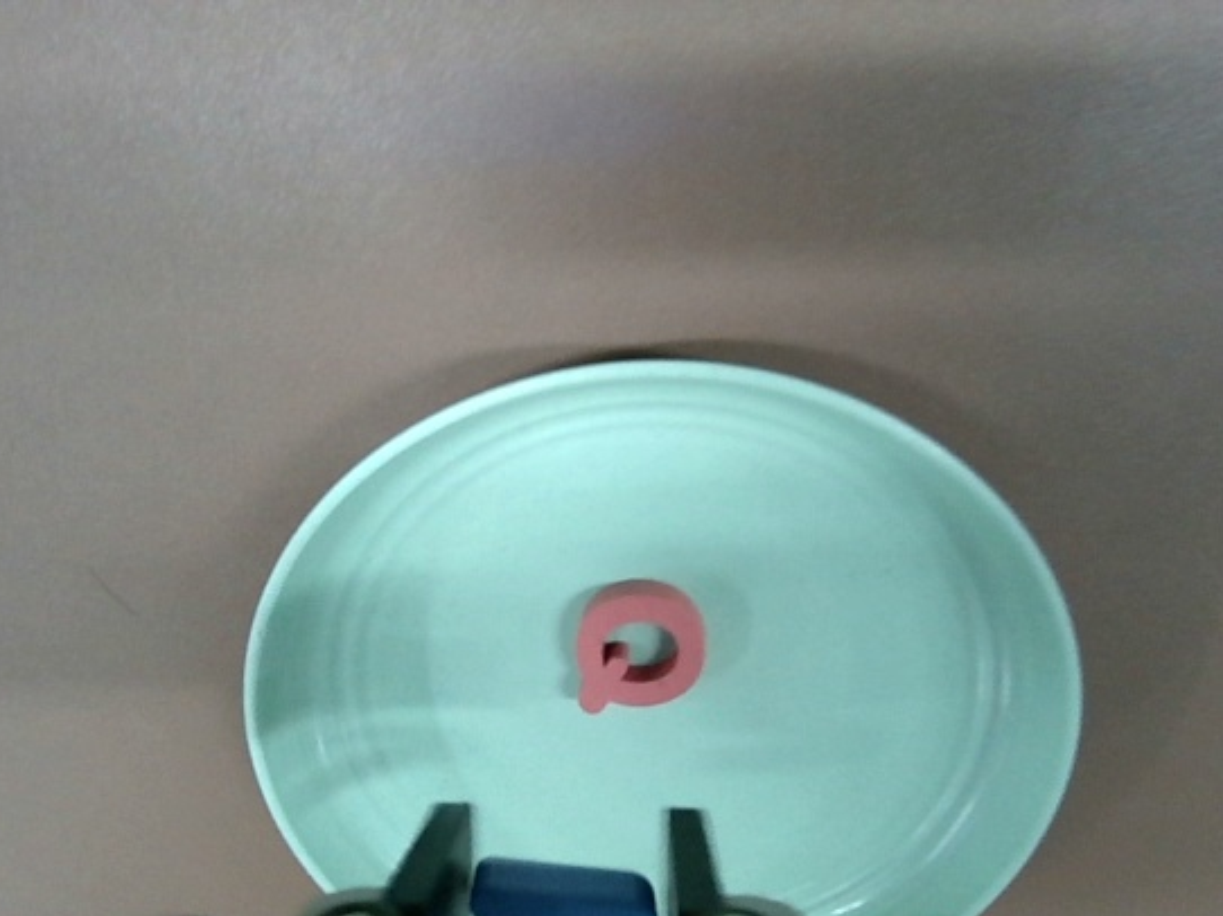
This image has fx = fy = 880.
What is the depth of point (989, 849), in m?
0.228
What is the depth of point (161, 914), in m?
0.280
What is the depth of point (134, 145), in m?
0.178
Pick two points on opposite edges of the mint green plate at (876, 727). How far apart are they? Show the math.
Actual span ≈ 18.7 cm
Edges: (264, 592), (1079, 698)
Span in the image = √((1079 − 264)² + (698 − 592)²) = 822 px
